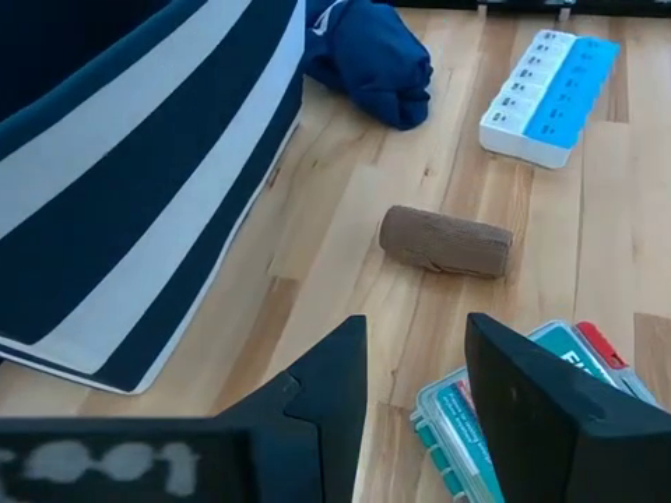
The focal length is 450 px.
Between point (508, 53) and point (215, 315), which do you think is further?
point (508, 53)

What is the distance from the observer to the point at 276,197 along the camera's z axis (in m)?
0.47

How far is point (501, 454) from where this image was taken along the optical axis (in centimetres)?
8.1

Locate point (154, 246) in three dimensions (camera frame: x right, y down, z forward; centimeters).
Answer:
(-10.8, -0.3, 28.4)

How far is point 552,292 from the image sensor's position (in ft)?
1.14

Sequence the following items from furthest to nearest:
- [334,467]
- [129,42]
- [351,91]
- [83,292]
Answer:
[351,91] > [83,292] > [129,42] > [334,467]

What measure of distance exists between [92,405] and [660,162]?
54.2 centimetres

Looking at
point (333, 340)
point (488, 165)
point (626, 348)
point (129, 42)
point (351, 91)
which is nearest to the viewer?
point (333, 340)

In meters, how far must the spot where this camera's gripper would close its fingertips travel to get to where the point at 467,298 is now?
0.27

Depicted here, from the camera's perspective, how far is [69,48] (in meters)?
0.46

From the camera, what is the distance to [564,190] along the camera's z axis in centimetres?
40.8

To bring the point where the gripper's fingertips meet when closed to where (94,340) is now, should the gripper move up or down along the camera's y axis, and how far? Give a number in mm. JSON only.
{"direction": "down", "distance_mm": 29}

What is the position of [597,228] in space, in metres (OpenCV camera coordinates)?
(0.231, -0.020, 0.377)

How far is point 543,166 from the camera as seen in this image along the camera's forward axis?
0.43 meters

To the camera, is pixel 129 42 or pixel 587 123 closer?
pixel 129 42

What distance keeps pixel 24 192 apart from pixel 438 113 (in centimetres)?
42.1

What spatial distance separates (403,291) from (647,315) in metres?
0.19

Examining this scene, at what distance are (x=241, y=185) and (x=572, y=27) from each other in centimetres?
48.6

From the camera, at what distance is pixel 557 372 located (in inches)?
2.78

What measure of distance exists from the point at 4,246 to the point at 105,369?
134mm

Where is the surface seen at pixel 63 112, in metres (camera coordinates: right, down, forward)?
(-0.099, -0.051, 0.175)

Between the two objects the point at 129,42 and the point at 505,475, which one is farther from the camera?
the point at 129,42

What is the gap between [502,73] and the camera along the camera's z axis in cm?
52.9

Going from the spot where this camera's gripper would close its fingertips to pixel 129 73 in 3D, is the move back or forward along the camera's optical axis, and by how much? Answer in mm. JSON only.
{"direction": "forward", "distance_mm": 87}

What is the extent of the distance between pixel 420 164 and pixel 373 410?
9.99 inches

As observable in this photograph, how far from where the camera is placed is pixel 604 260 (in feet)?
1.17

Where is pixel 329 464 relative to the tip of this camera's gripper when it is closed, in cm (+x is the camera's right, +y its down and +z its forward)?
(-2.2, 0.9, -4.6)
